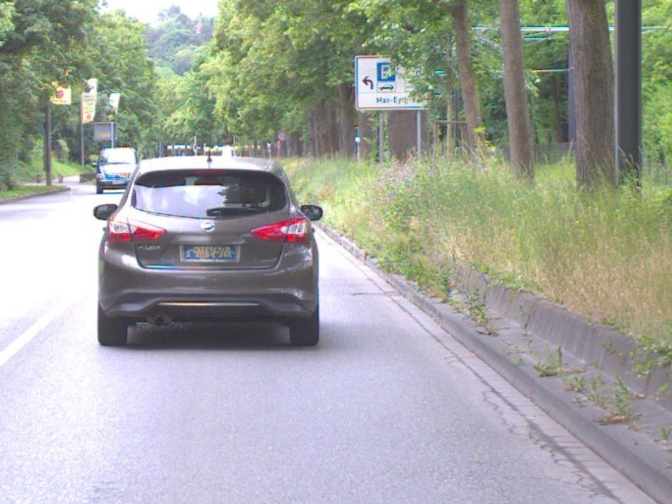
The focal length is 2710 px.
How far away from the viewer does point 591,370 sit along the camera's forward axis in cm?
1763

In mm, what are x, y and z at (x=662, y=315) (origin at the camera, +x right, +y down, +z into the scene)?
(1990, 383, 16582)

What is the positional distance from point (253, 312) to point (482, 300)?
6.24m

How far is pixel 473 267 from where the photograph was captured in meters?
26.9

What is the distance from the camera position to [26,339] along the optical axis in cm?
2258

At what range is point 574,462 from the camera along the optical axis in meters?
13.8

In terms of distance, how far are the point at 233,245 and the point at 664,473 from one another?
847 centimetres

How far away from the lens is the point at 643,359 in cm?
1618

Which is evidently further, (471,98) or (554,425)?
(471,98)

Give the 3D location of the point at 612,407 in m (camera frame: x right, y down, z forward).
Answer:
(1.54, 0.86, 15.16)

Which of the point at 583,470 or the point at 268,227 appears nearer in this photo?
the point at 583,470

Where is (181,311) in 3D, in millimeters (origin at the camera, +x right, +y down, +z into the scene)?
(-1165, 446, 20370)

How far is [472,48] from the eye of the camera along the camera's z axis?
56.2m

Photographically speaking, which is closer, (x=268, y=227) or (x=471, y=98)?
(x=268, y=227)

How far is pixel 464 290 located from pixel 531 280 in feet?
8.35

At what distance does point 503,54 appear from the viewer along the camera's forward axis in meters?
50.4

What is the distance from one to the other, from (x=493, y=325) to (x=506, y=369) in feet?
9.81

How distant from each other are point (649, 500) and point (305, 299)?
8425 millimetres

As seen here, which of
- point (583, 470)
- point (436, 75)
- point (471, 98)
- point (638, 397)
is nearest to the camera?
point (583, 470)

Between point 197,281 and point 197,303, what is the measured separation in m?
0.18

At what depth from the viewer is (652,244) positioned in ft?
61.9

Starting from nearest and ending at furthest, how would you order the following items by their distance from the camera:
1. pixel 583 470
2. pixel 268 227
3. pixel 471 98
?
pixel 583 470 < pixel 268 227 < pixel 471 98

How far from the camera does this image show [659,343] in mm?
16457
